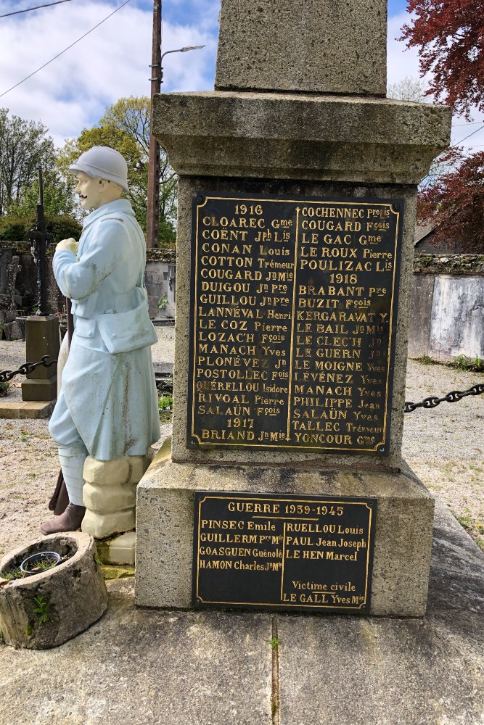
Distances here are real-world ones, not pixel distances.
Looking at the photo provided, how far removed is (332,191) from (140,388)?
4.81ft

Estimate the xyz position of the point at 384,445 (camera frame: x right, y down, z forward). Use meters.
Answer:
(0.71, 0.41, 2.87)

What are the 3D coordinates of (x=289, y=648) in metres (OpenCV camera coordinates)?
(0.20, 1.24, 2.52)

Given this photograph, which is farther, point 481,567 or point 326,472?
point 481,567

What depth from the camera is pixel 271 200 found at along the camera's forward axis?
8.93ft

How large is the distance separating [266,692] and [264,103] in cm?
244

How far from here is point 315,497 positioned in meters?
2.74

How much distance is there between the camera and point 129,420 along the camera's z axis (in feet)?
10.6

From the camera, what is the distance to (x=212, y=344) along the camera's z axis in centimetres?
282

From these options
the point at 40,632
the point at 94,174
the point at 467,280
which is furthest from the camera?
the point at 467,280

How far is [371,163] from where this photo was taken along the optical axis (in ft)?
8.70

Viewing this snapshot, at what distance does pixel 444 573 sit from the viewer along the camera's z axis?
130 inches

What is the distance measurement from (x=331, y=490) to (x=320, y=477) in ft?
0.31

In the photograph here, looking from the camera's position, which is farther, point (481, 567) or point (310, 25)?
point (481, 567)

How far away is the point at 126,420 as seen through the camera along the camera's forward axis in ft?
10.5

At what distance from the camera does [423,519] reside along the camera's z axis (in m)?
2.74

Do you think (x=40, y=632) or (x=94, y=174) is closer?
(x=40, y=632)

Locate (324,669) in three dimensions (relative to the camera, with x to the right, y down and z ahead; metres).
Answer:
(0.34, 1.26, 2.39)

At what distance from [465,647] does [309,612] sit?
70cm

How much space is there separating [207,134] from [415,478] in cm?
191

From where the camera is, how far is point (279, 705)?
2.22m

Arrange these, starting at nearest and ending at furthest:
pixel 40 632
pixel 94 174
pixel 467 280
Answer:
pixel 40 632
pixel 94 174
pixel 467 280

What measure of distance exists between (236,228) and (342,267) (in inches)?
21.0
